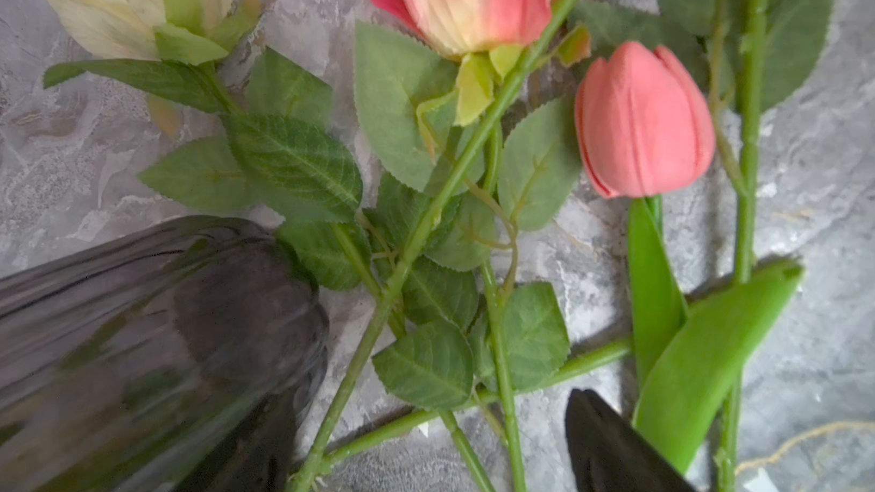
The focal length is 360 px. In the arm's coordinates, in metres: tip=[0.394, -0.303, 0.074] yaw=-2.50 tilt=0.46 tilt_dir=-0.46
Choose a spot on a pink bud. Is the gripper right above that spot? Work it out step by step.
Pink bud: pixel (644, 120)
Spot straight below the gripper: (452, 339)
Gap right in the image ≈ 0.056 m
Gap up in the image ≈ 0.070 m
Image right, in the arm's axes = (cos(yaw), sin(yaw)) = (cos(-2.50), sin(-2.50)) = (-0.801, -0.598)
Image up, in the arm's axes = (-sin(yaw), cos(yaw)) = (0.598, -0.801)
Move = gap right × image right + gap up × image up = 0.056 × (-0.801, -0.598) + 0.070 × (0.598, -0.801) = (-0.003, -0.090) m
Target = tip + move = (0.394, -0.303) + (-0.003, -0.090) = (0.391, -0.393) m
Distance to move = √((-0.003)² + (-0.090)²) = 0.090 m
Lined up (within 0.02 m)? 0.090 ≥ 0.02, so no
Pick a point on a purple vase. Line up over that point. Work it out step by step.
Purple vase: pixel (117, 343)
Spot straight below the gripper: (452, 339)
Gap right in the image ≈ -0.074 m
Gap up in the image ≈ 0.018 m
Image right, in the arm's axes = (cos(yaw), sin(yaw)) = (cos(-2.50), sin(-2.50)) = (-0.801, -0.598)
Image up, in the arm's axes = (-sin(yaw), cos(yaw)) = (0.598, -0.801)
Move = gap right × image right + gap up × image up = -0.074 × (-0.801, -0.598) + 0.018 × (0.598, -0.801) = (0.070, 0.030) m
Target = tip + move = (0.394, -0.303) + (0.070, 0.030) = (0.464, -0.273) m
Distance to move = √(0.070² + 0.030²) = 0.076 m
Lined up already (within 0.02 m)? 0.076 ≥ 0.02, so no
